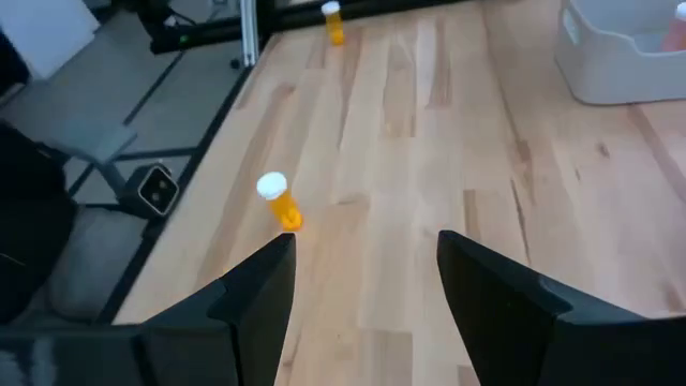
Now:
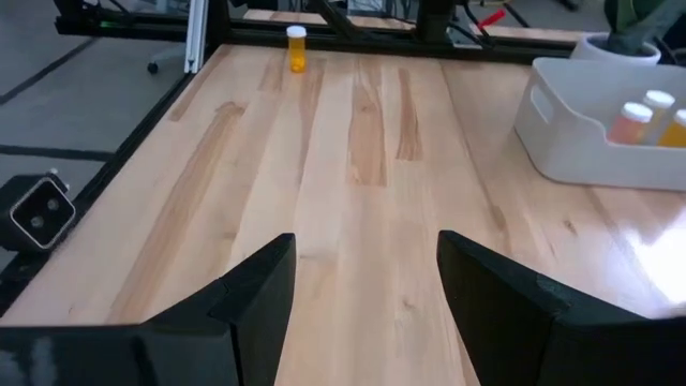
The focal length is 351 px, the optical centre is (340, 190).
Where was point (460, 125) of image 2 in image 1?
[495, 65]
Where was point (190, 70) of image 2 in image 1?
[249, 63]
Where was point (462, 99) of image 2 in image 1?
[500, 37]
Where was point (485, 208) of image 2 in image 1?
[510, 143]
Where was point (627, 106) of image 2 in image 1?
[680, 8]
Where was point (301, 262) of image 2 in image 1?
[340, 207]
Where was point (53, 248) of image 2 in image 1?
[168, 214]
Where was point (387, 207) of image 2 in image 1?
[415, 154]
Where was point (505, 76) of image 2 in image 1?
[554, 0]
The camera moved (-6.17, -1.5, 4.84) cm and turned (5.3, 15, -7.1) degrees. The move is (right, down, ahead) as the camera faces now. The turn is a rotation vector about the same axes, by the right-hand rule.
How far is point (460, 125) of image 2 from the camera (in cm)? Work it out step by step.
Same point in image 1: (495, 65)
Lens distortion: small
Without the rotation = (495, 65) rotated by (-5.3, -15, 7.1) degrees = (403, 121)
Parallax in x = 403 - 460 = -57 px
Pixels from centre = 403 - 340 = 63 px
Depth = (focal length * move right - pixels from centre * move ahead) / parallax = (351 * (-6.17) - 63 * 4.84) / (-57) = (-2165.67 - 304.92) / (-57) = -2470.59 / (-57) = 43.3 cm
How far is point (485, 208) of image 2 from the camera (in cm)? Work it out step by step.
Same point in image 1: (510, 143)
Lens distortion: small
Without the rotation = (510, 143) rotated by (-5.3, -15, 7.1) degrees = (409, 192)
Parallax in x = 409 - 485 = -76 px
Pixels from centre = 409 - 340 = 69 px
Depth = (focal length * move right - pixels from centre * move ahead) / parallax = (351 * (-6.17) - 69 * 4.84) / (-76) = (-2165.67 - 333.96) / (-76) = -2499.63 / (-76) = 32.9 cm
